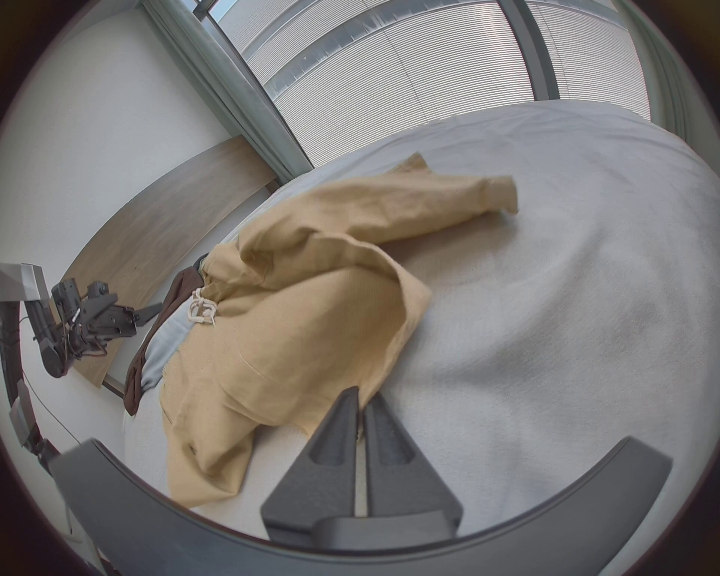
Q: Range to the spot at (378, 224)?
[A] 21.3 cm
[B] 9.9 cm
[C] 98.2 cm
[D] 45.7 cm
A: B
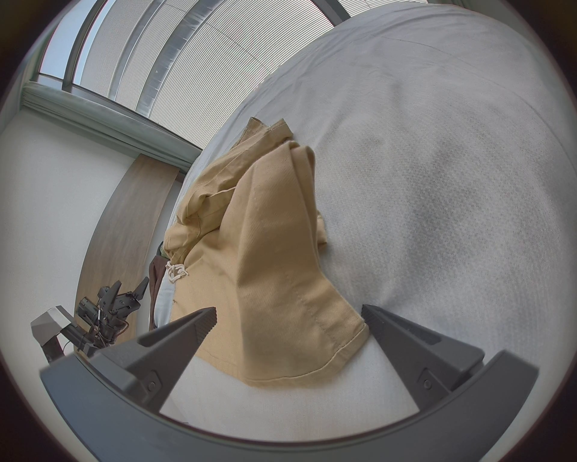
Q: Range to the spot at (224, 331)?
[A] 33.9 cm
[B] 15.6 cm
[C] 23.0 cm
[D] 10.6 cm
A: B
